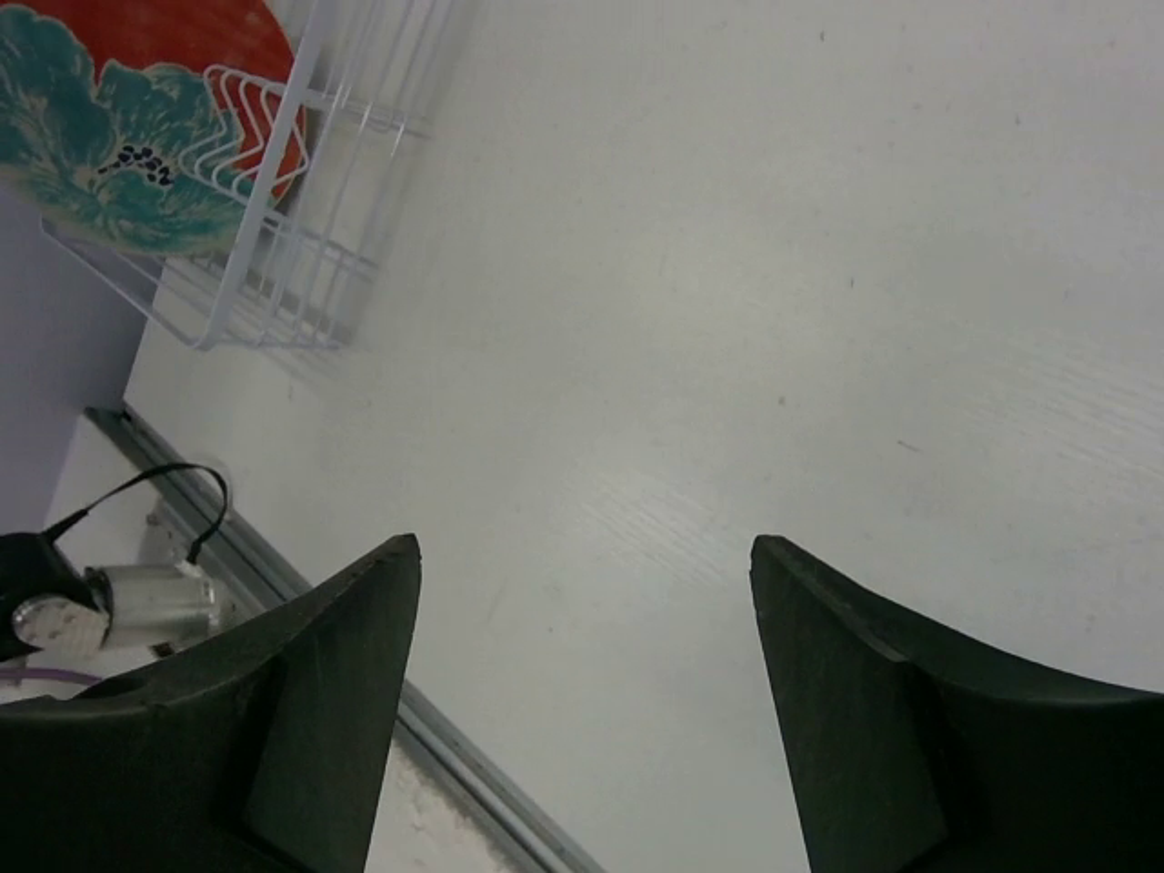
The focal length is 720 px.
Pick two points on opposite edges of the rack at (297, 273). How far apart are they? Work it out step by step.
Real size: about 17.8 cm
Edge pixels: (205, 70), (382, 250)
Size in pixels = sqrt((382 - 205)^2 + (250 - 70)^2) = 252 px
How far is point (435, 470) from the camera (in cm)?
47.4
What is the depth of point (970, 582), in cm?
29.9
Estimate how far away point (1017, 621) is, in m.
0.29
